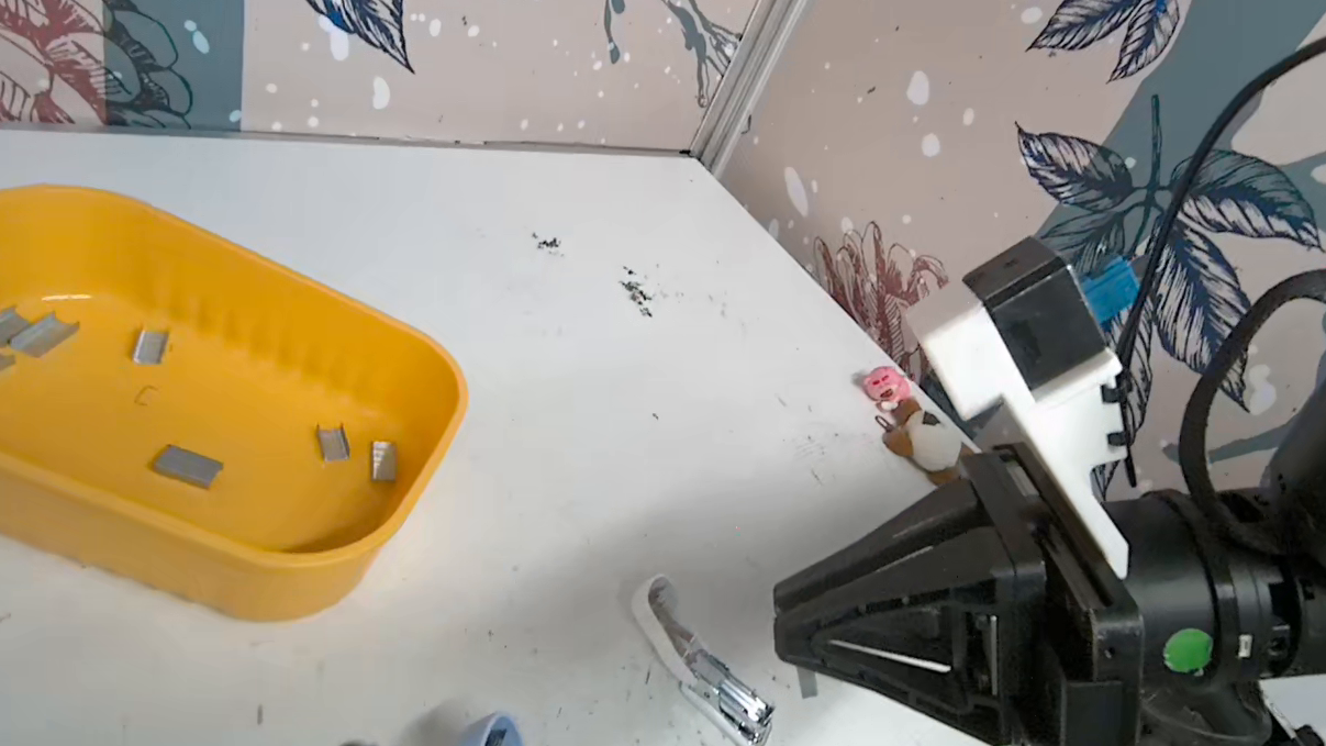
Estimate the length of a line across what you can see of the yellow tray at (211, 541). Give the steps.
True size ≈ 17.2 cm
Edges: (45, 550), (173, 218)
Apparent size = √((173 − 45)² + (550 − 218)²) = 356 px
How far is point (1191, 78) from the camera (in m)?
0.67
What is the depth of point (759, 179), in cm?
100.8
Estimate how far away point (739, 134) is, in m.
1.02
